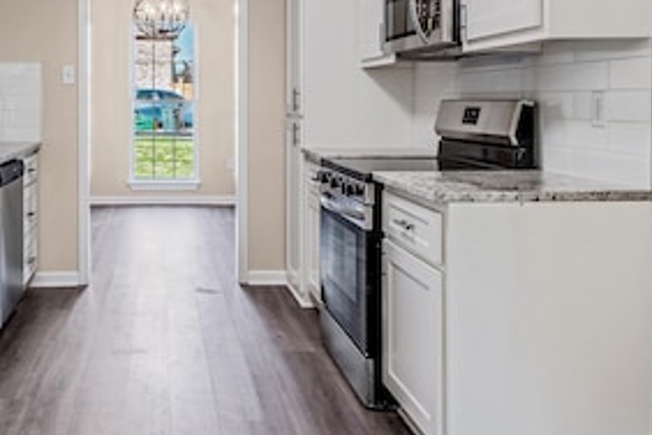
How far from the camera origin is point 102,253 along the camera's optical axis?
552 centimetres

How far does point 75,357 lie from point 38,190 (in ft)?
5.00

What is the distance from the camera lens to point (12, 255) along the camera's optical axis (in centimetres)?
367

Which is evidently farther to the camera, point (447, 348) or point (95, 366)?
point (95, 366)

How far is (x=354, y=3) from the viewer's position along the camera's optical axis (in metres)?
4.16

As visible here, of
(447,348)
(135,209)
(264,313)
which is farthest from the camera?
(135,209)

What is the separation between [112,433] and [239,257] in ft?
7.23

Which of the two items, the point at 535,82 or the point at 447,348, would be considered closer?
the point at 447,348

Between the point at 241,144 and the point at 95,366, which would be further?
the point at 241,144

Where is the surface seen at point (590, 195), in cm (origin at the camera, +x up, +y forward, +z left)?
(8, 236, -76)

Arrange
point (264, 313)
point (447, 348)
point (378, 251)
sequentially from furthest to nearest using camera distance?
point (264, 313)
point (378, 251)
point (447, 348)

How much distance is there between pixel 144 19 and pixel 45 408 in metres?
4.33

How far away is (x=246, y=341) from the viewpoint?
368 cm

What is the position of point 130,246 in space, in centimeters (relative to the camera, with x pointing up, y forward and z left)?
(-25, 581, 161)

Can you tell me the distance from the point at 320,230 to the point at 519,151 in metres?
1.16

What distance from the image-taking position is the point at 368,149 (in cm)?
421

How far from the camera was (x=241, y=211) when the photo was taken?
15.4ft

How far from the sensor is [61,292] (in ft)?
14.2

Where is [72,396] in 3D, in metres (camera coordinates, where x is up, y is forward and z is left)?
(-0.73, 2.85, 1.02)

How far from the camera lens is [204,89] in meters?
8.29

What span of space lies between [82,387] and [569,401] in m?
1.79

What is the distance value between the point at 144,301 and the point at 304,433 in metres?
1.82

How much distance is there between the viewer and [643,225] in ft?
7.88
